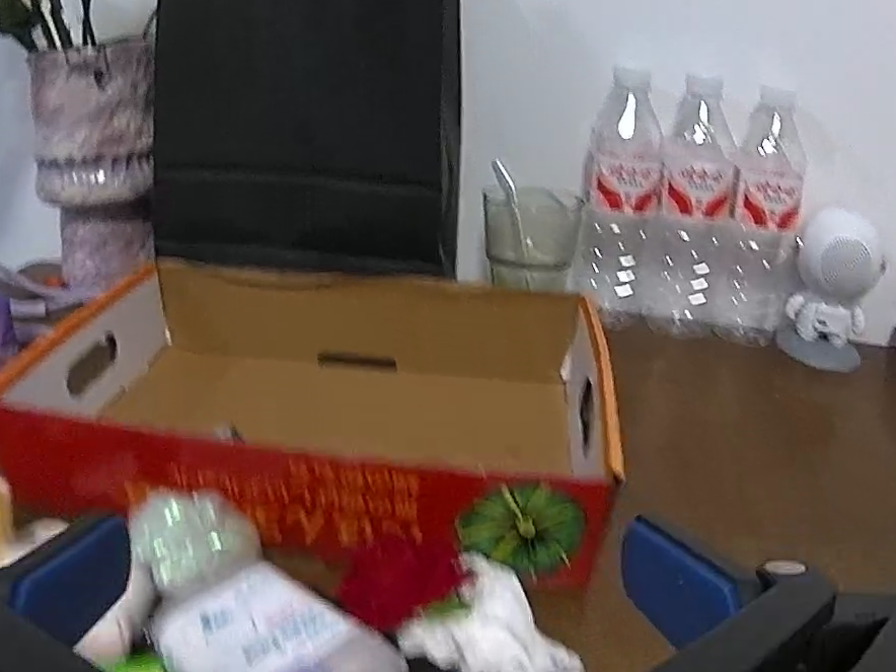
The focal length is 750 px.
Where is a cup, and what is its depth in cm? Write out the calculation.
Pixel: (529, 256)
Edge pixels: (485, 235), (576, 241)
Span in pixels = √((576 - 485)² + (241 - 235)²) = 91 px
True span ≈ 7.7 cm
Depth = focal length × true span / span in pixels = 750 × 7.7 / 91 = 63.5 cm
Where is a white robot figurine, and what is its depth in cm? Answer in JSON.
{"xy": [839, 247], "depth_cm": 53.4}
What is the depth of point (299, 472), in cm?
33.5
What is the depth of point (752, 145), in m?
0.56
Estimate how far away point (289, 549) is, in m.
0.36
